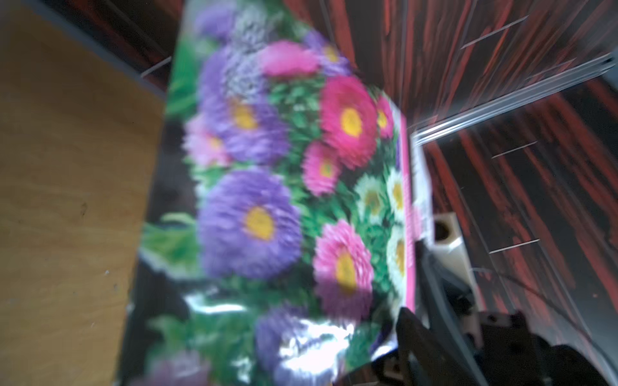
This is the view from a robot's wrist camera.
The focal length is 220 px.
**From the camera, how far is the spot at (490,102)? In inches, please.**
24.1 inches.

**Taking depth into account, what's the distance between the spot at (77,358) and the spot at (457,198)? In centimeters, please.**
73.2 centimeters.

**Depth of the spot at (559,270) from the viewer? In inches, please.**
19.7 inches.

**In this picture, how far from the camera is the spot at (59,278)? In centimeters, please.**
17.0 centimeters.

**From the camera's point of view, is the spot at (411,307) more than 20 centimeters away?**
No.

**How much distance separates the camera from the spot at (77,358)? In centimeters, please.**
16.6 centimeters.

